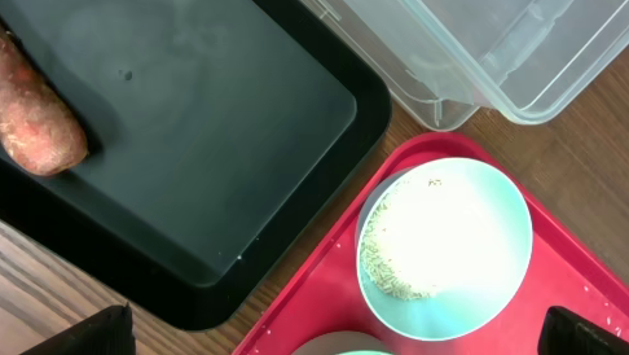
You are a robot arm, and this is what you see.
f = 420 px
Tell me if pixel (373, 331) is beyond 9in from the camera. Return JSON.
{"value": true}
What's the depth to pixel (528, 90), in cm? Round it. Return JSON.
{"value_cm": 21}
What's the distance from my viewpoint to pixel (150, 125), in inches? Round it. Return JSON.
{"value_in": 10}
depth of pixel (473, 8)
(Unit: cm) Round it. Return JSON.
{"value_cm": 28}
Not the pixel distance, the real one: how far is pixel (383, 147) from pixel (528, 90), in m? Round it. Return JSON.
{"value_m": 0.10}
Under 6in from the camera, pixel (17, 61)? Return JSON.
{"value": false}
